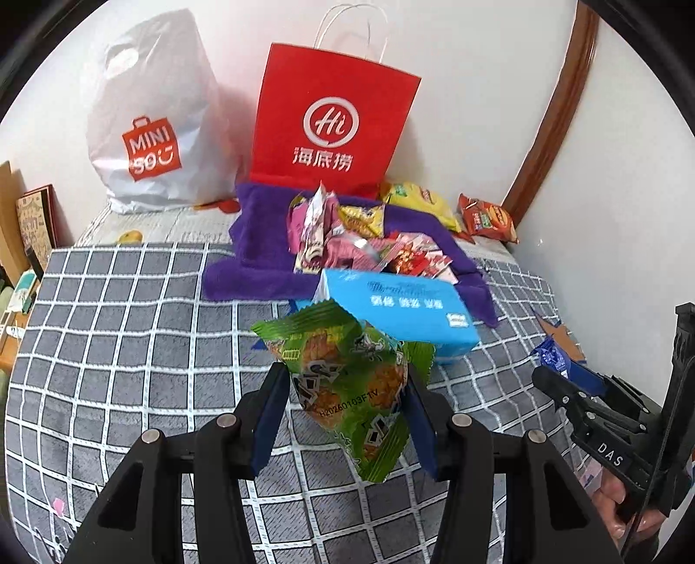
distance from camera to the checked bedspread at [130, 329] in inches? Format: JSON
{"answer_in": 8.1}
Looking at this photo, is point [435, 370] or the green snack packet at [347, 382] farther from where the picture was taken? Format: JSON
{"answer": "point [435, 370]"}
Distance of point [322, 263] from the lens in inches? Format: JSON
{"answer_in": 11.9}
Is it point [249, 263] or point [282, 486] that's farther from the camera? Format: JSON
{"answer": "point [249, 263]"}
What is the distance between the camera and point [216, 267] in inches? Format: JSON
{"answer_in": 9.5}
